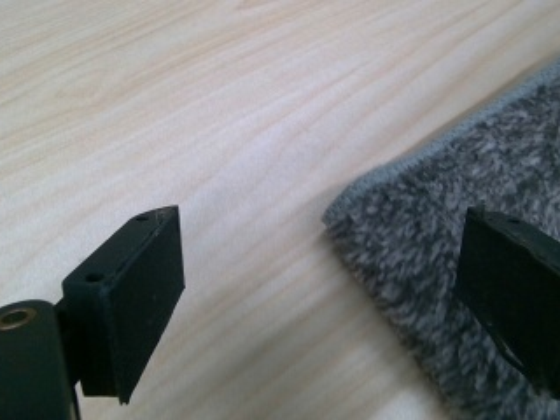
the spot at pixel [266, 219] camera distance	0.137 meters.
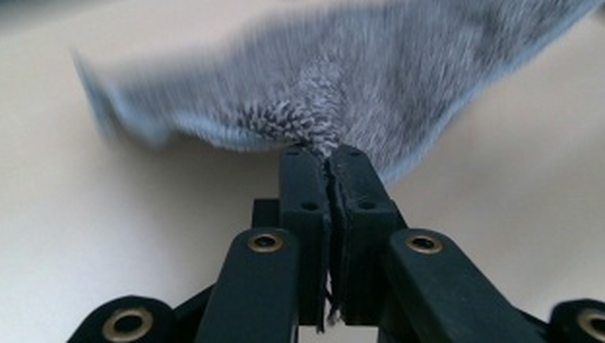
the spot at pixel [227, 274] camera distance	0.066 meters.
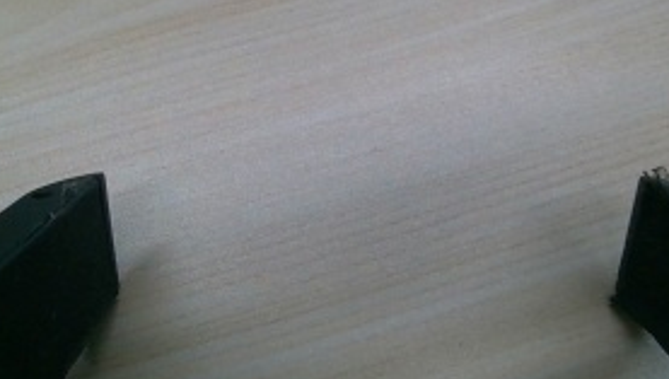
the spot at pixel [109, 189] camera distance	0.105 meters.
